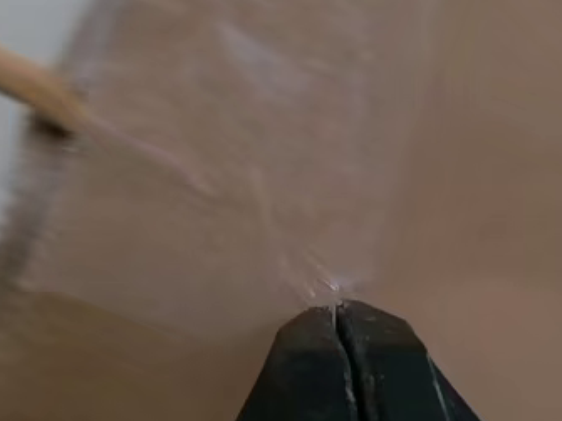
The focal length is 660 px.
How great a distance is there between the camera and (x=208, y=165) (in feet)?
0.34

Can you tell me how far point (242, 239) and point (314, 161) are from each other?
19 mm

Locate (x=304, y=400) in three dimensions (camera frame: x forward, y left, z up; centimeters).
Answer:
(6.9, -0.3, -2.0)

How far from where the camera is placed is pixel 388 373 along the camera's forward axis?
0.07 meters

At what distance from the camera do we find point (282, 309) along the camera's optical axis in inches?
3.77

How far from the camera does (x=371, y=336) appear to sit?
0.08 metres

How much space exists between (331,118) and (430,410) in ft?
0.20

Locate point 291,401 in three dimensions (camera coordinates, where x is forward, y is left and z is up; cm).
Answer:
(6.9, -0.1, -2.0)

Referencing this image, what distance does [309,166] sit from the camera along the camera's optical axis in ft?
0.35

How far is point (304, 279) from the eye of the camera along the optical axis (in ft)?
0.33

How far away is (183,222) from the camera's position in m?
0.10

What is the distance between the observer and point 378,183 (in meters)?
0.11

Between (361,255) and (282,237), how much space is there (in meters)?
0.01

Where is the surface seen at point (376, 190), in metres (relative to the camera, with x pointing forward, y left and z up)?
(0.113, -0.016, 0.003)

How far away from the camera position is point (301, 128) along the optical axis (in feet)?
0.36
